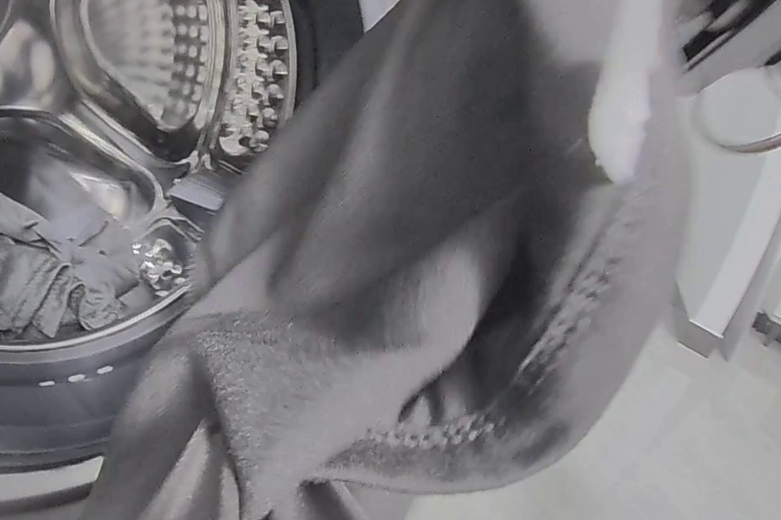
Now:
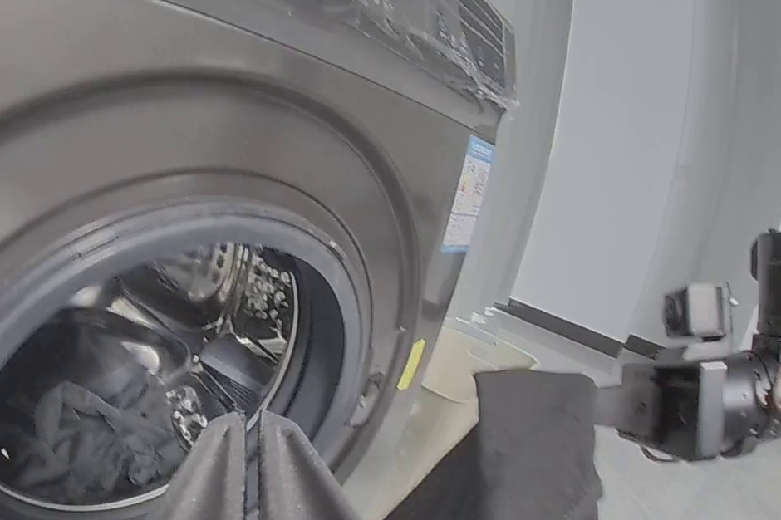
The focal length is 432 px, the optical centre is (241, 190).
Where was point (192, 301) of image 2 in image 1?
[162, 130]
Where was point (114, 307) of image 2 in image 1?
[68, 119]
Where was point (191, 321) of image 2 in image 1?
[161, 153]
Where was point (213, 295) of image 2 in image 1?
[188, 122]
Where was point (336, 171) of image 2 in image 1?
out of view
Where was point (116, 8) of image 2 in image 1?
out of view
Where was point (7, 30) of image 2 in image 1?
out of view
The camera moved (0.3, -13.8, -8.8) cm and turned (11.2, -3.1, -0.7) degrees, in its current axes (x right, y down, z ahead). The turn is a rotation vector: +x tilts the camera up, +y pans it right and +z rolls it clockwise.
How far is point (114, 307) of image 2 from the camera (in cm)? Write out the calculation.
In image 1: (68, 119)
Lens distortion: too large to triangulate
Depth by eye: about 52.9 cm
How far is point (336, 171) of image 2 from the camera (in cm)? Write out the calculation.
In image 1: out of view, so can't triangulate
Depth by eye: about 28.6 cm
